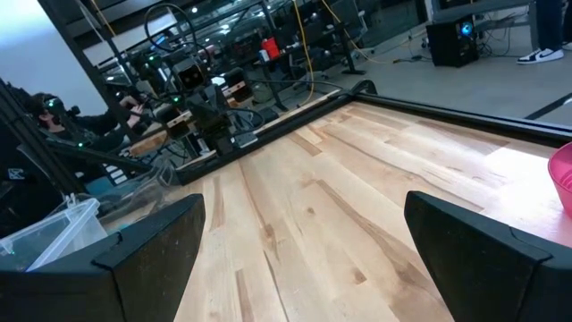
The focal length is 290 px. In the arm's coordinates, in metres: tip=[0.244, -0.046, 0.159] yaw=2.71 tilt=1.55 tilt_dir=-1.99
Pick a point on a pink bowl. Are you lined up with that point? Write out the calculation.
Pink bowl: pixel (560, 159)
Where the gripper would land if it went straight down: below the picture
Gap right in the picture ≈ 0.217 m
Gap up in the picture ≈ 0.168 m
Picture right, in the arm's axes = (cos(yaw), sin(yaw)) = (cos(2.71), sin(2.71)) = (-0.908, 0.418)
Picture up, in the arm's axes = (-sin(yaw), cos(yaw)) = (-0.418, -0.908)
Move = gap right × picture right + gap up × picture up = 0.217 × (-0.908, 0.418) + 0.168 × (-0.418, -0.908) = (-0.267, -0.062) m
Target = tip + move = (0.244, -0.046) + (-0.267, -0.062) = (-0.023, -0.108) m
Length of the move = √((-0.267)² + (-0.062)²) = 0.274 m
Lined up (within 0.02 m)? 0.274 ≥ 0.02, so no
